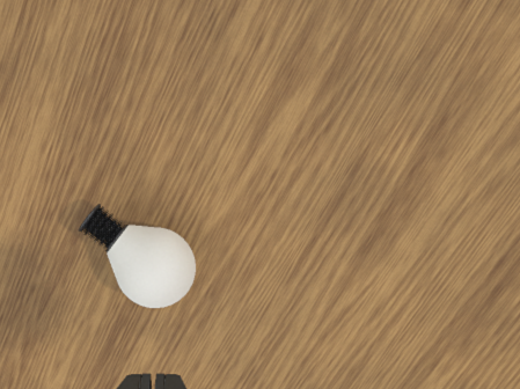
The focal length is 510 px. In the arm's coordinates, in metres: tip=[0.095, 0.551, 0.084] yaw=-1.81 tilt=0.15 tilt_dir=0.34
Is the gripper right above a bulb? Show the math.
Bulb: at (144, 258)
Going straight down, the gripper lands at: (203, 218)
Offset right in the picture ≈ -0.023 m
Offset up in the picture ≈ -0.010 m
Picture right, in the arm's axes = (cos(yaw), sin(yaw)) = (cos(-1.81), sin(-1.81)) = (-0.237, -0.972)
Picture up, in the arm's axes = (-sin(yaw), cos(yaw)) = (0.972, -0.237)
Move = offset right * picture right + offset up * picture up = -0.023 * (-0.237, -0.972) + (-0.010) * (0.972, -0.237) = (-0.004, 0.025) m
Goal = tip + move = (0.095, 0.551) + (-0.004, 0.025) = (0.091, 0.576) m
Distance to move = sqrt((-0.004)^2 + 0.025^2) = 0.025 m
Lined up (within 0.02 m)? 0.025 >= 0.02, so no
